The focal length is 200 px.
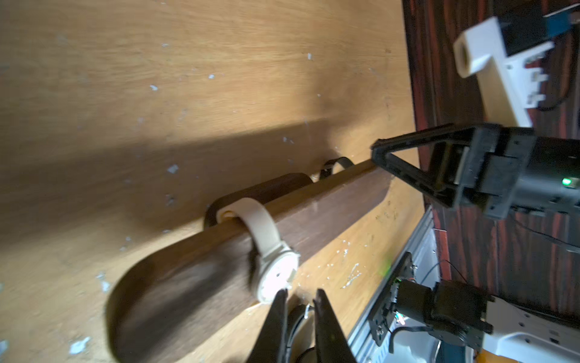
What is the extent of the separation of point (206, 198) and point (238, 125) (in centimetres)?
7.2

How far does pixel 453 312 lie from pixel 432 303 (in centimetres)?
3.6

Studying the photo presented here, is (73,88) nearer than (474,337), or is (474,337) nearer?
(73,88)

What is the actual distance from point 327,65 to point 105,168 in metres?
0.271

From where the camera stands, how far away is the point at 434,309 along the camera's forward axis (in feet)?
1.131

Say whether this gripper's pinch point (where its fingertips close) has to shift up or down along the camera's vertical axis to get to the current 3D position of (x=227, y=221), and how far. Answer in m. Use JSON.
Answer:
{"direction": "up", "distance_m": 0.032}

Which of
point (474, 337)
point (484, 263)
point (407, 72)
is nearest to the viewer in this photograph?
point (474, 337)

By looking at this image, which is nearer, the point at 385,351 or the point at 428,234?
the point at 385,351

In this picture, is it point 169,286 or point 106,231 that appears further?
point 106,231

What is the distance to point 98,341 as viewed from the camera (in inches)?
5.23

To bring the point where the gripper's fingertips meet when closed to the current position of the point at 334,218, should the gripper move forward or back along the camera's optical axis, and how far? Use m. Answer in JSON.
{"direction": "forward", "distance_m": 0.070}

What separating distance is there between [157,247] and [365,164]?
0.189 meters

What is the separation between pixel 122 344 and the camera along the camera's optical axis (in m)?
0.074

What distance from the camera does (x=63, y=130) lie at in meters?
0.121

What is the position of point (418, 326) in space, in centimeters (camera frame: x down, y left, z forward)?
(24.1, -21.8, 36.6)

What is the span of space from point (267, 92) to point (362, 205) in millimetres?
148

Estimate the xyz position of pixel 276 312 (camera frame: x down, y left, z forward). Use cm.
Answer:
(4.5, 0.8, 7.6)

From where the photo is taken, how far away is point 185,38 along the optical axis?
16.5 cm

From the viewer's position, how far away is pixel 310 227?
14.4 cm

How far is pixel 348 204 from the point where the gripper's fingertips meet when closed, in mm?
98

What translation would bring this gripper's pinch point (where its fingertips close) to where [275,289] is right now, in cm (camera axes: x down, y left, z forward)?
(0.5, 1.2, 2.0)

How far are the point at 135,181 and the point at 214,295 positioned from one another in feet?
0.340

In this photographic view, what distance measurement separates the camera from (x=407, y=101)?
49.0cm

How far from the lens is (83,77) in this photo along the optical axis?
0.415 feet

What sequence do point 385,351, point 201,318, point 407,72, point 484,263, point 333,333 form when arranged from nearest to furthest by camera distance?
point 333,333 < point 201,318 < point 385,351 < point 407,72 < point 484,263

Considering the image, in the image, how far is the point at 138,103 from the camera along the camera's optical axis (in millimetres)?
145

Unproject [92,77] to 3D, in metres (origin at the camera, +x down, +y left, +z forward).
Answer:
(-0.063, 0.130, 0.129)
